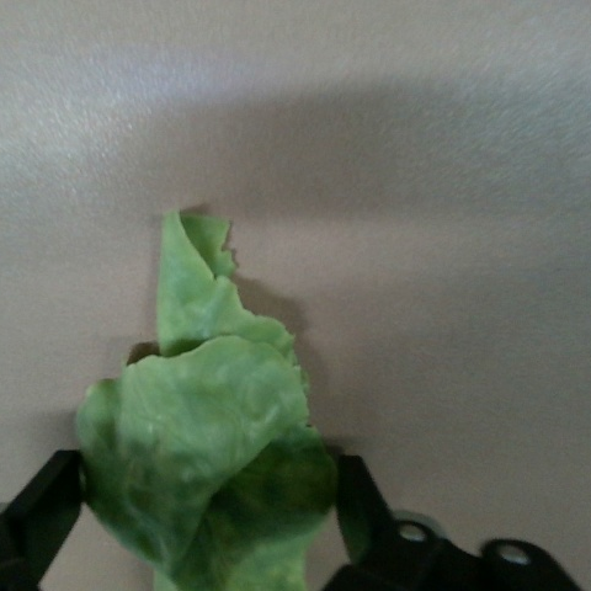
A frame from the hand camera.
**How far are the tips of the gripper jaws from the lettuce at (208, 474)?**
0.049 metres in a straight line.

